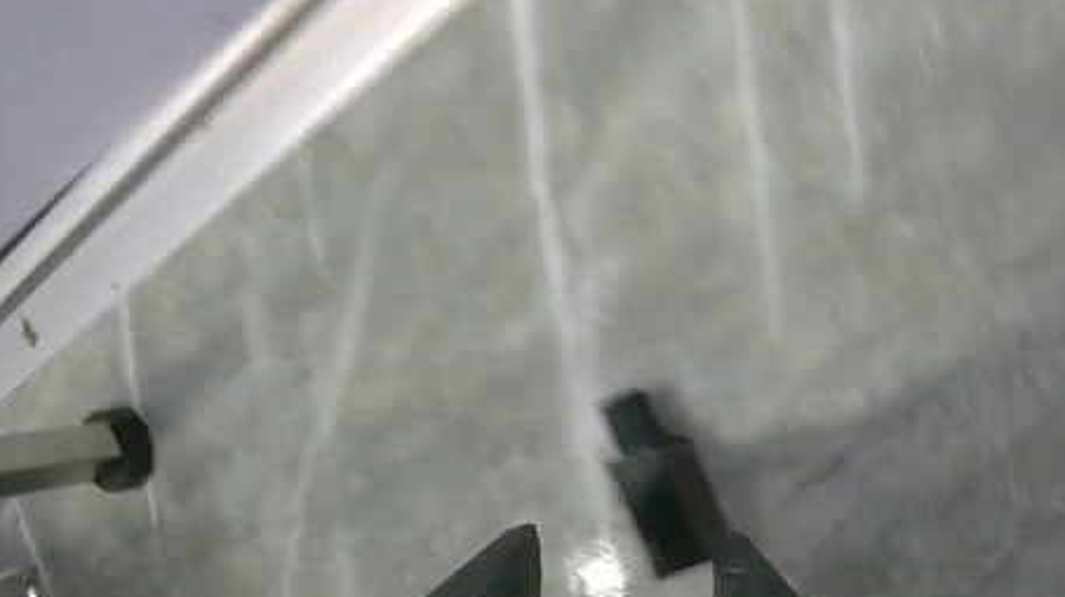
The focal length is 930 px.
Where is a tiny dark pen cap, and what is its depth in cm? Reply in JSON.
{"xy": [657, 490], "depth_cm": 16.6}
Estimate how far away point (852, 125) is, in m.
0.148
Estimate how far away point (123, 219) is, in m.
0.275
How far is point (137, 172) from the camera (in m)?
0.269
